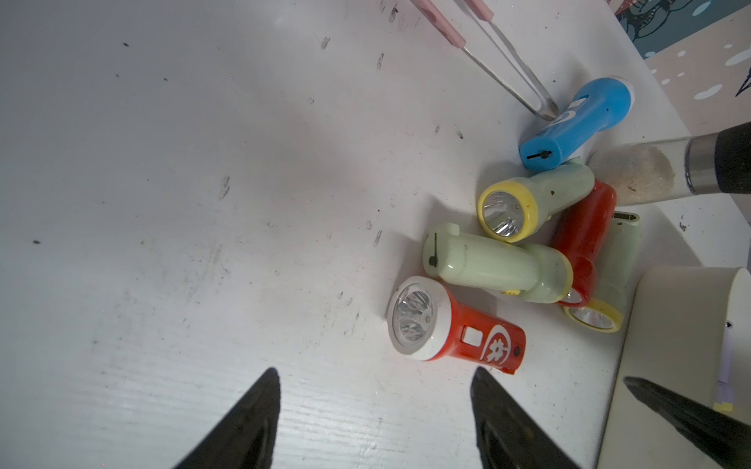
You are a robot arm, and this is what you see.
Question: In this camera frame, is the blue flashlight at <600, 104> above or below where the gripper is pointing, i.e. should it move up or down?
Answer: up

Question: Is the blue flashlight at <600, 104> on the left or right of the gripper as seen in the photo?
Answer: right

Question: How far must you still advance to be level with the blue flashlight at <600, 104> (meters)?
Answer: 0.198

Question: Sideways, where's the red flashlight at <585, 222> compared to the fingertips (meters)?
Answer: 0.197 to the right

Question: How deep is the red flashlight at <585, 222> relative to the fingertips, in the gripper's pointing direction (meters)?
Answer: 0.159

